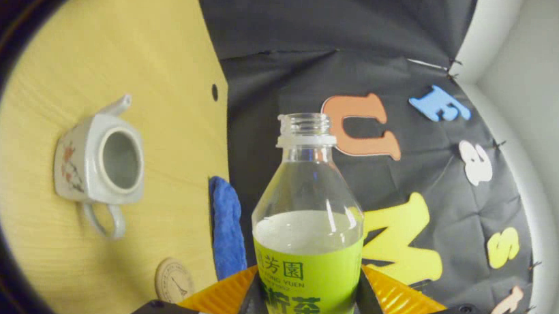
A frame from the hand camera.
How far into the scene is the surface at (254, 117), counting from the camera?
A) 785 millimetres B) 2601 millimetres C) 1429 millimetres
A
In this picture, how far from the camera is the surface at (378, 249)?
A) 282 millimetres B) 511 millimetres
B
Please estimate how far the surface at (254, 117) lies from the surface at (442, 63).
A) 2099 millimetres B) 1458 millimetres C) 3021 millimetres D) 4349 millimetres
B
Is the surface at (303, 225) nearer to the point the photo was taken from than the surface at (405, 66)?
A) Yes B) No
A
